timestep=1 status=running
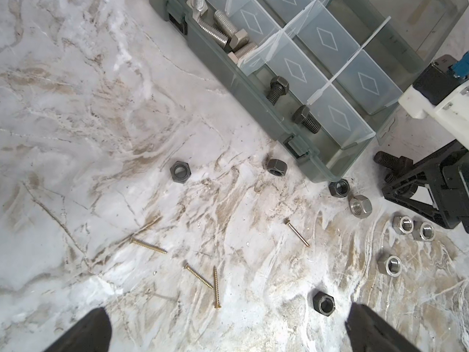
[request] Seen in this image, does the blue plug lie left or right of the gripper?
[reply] Right.
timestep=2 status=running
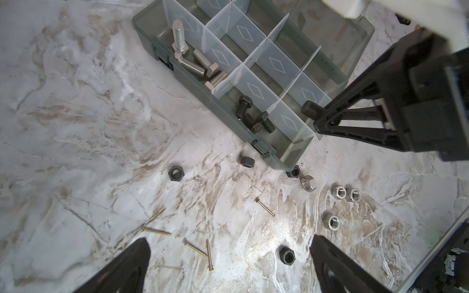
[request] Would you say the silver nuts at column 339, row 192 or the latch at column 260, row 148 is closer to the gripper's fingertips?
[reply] The latch.
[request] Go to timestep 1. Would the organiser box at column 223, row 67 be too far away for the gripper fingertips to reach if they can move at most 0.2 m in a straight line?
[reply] Yes.
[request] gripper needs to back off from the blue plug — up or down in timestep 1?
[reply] Down.
